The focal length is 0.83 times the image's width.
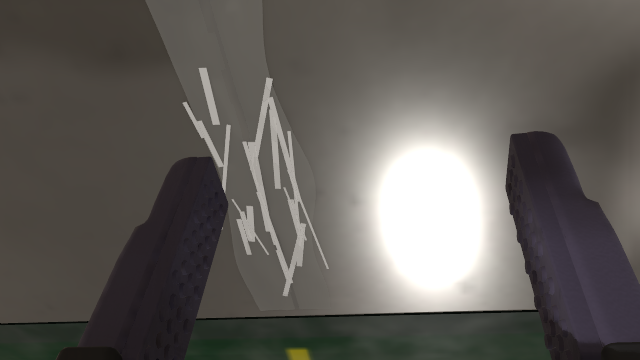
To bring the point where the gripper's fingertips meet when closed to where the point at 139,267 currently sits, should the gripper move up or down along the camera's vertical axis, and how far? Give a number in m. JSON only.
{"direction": "down", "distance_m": 0.019}

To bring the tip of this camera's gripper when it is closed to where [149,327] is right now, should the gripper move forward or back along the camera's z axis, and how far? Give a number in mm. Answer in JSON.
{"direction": "back", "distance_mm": 36}

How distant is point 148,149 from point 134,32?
0.231 feet

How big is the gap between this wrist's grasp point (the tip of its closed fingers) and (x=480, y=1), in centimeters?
13.6

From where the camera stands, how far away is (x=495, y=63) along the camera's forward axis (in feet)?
0.811

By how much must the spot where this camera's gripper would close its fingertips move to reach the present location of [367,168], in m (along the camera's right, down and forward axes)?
(0.017, -0.004, 0.164)

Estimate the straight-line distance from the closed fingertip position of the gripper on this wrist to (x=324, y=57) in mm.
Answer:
133

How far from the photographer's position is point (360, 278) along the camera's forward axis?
0.358 m

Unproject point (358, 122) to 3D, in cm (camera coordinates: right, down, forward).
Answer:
(2.0, -2.9, 27.5)

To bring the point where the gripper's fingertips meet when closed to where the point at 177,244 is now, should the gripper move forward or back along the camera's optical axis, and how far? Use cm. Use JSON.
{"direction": "back", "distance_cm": 2.2}

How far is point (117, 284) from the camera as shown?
0.333 ft

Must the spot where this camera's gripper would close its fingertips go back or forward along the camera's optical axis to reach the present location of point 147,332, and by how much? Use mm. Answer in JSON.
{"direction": "back", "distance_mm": 37}

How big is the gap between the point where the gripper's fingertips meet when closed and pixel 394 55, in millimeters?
133

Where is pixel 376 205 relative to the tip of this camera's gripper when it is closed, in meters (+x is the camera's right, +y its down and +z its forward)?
(0.024, 0.017, 0.183)

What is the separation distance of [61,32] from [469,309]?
0.986ft

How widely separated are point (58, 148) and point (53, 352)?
0.239m

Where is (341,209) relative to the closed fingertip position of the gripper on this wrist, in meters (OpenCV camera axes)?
(0.003, 0.020, 0.187)

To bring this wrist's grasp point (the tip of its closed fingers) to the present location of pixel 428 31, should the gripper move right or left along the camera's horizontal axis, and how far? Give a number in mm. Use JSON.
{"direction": "right", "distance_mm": 39}

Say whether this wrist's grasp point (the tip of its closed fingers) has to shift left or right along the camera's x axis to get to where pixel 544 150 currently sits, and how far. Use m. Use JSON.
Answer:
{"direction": "right", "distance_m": 0.037}

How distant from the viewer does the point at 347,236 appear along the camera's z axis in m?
0.332
